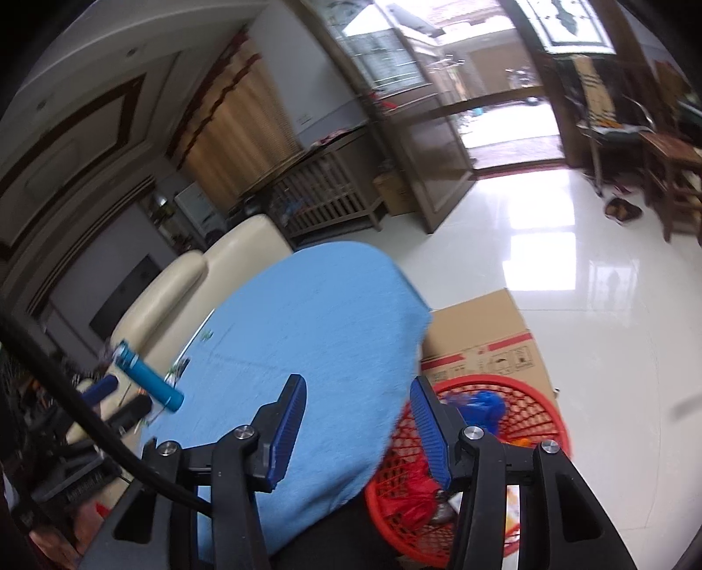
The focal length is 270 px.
Seen from the camera, of the spot at pixel [340, 311] and the spot at pixel [281, 319] the further one is the spot at pixel [281, 319].
Comparing the spot at pixel [202, 259] and the spot at pixel [498, 505], the smaller distance from the camera belongs to the spot at pixel [498, 505].
From the camera's viewpoint, the farther of the spot at pixel [334, 113] and the spot at pixel [296, 299] is the spot at pixel [334, 113].
